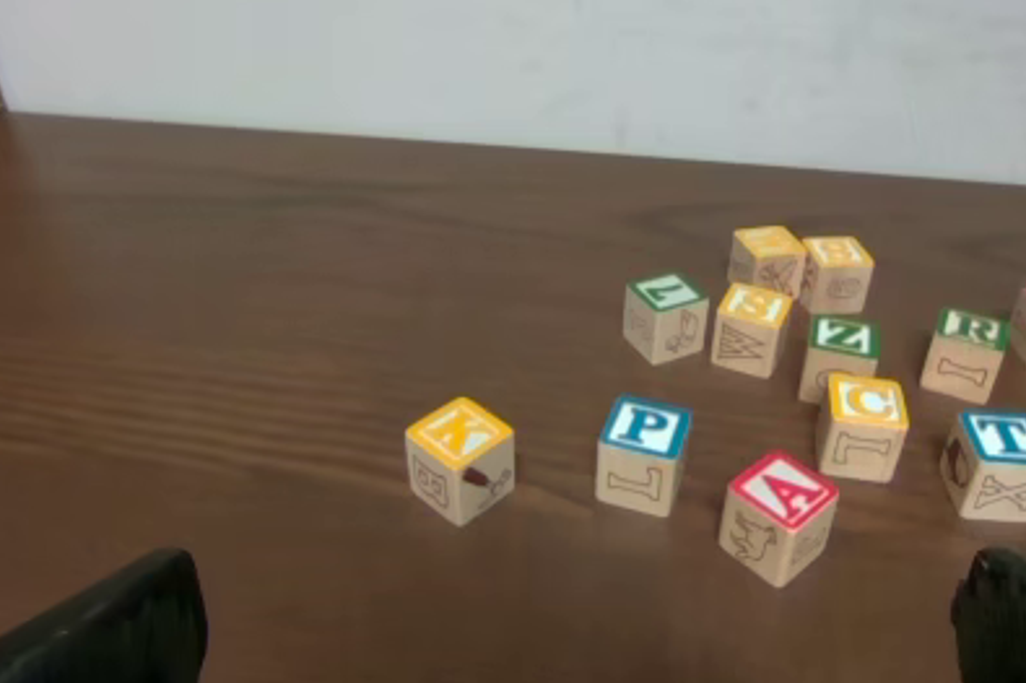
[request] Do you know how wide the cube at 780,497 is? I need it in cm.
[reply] roughly 3.7 centimetres
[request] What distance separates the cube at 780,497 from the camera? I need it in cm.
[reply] roughly 29.3 centimetres
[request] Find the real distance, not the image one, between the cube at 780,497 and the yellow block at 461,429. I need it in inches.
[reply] roughly 4.7 inches
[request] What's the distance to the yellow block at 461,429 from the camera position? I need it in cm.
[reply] roughly 31.7 centimetres
